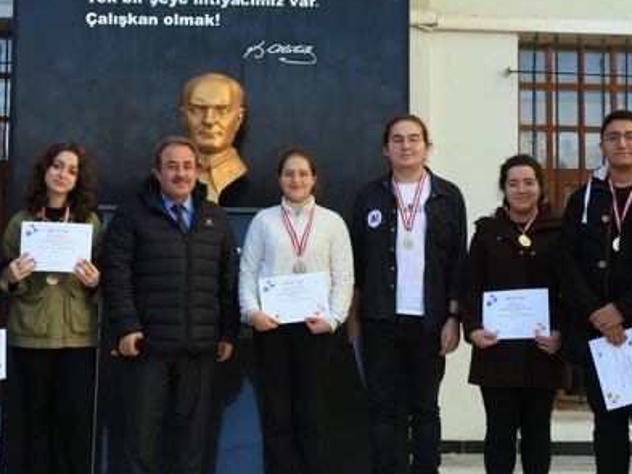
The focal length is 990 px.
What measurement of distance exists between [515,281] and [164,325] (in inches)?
62.3

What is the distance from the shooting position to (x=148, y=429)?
442 cm

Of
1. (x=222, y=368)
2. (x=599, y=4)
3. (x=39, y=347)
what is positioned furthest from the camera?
(x=599, y=4)

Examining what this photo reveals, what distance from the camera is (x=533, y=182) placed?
14.8 ft

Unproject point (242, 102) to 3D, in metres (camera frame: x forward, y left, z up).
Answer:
(5.76, 0.43, 0.78)

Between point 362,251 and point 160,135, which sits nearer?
point 362,251

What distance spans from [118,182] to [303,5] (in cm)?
150

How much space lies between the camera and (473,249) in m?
4.59

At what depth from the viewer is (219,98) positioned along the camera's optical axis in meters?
5.61

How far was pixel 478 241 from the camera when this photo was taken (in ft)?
15.0

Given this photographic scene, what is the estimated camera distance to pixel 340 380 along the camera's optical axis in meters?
5.62

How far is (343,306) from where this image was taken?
4.51 metres

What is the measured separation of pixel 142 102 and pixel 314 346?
2101 mm

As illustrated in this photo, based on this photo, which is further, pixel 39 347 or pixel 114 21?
pixel 114 21

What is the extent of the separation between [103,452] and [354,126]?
229cm

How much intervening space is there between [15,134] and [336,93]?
73.5 inches

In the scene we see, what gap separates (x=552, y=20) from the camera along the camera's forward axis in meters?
7.22

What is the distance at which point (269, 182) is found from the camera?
19.1 feet

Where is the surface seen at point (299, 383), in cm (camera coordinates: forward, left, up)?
(451, 7, -66)

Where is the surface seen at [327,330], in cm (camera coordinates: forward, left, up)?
(448, -5, -42)

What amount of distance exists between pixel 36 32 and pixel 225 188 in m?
1.42

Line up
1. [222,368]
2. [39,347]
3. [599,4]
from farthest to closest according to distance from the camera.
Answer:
[599,4] → [222,368] → [39,347]

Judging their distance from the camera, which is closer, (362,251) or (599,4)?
(362,251)
